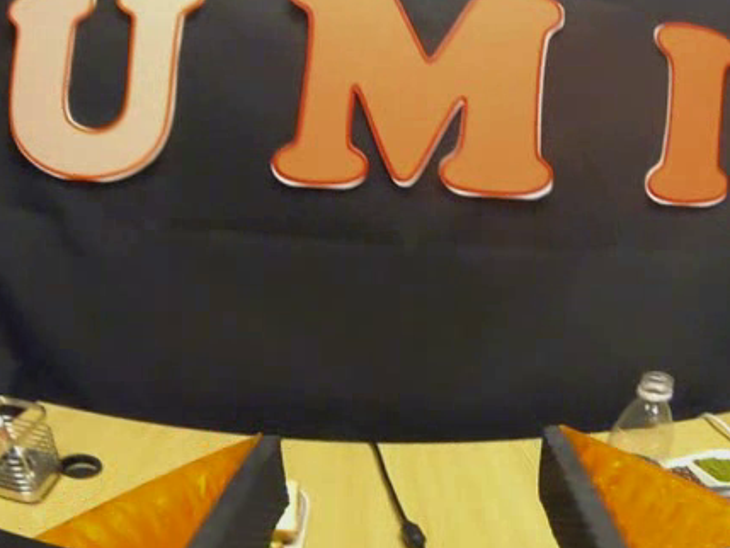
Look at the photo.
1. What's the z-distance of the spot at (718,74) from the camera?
Looks like 23.9 inches.
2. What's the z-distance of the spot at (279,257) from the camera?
Looks like 28.0 inches.
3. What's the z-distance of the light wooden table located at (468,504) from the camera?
Looks like 22.0 inches.
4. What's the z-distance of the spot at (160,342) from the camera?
Looks like 29.5 inches.
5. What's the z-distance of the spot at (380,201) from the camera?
Looks like 26.9 inches.
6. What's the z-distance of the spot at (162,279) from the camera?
Looks like 28.6 inches.
